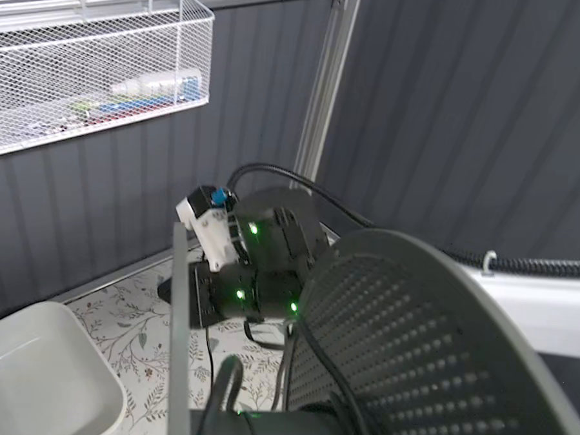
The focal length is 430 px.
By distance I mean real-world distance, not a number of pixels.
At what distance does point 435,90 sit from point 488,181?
164 mm

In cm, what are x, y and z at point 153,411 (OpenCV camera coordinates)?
(-19.8, 26.6, 60.0)

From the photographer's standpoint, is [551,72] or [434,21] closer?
[551,72]

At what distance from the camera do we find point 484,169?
2.688 feet

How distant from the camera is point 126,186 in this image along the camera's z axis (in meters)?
0.731

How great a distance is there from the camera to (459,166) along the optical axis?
845mm

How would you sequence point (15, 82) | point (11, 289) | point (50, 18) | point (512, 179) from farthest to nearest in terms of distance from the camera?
point (512, 179), point (11, 289), point (50, 18), point (15, 82)

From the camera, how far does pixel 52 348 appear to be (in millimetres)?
623

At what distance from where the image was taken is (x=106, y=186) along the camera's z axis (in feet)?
2.298

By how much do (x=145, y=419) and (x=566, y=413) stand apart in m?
0.613

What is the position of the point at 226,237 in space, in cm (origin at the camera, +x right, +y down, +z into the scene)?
(-7.3, 2.1, 48.2)

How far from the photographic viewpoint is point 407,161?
2.977 ft

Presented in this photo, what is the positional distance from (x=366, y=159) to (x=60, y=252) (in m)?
0.635

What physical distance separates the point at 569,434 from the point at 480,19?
777 millimetres

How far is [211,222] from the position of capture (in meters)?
0.483

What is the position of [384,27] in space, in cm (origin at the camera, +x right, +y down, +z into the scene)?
(15.6, -31.8, 86.4)

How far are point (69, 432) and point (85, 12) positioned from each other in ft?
1.731

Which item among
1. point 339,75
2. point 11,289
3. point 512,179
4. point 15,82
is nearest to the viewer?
point 15,82

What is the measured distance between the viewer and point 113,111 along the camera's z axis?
0.512 metres

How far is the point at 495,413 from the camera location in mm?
97

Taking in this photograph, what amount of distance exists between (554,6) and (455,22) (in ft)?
0.417

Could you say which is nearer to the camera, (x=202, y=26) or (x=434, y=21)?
(x=202, y=26)
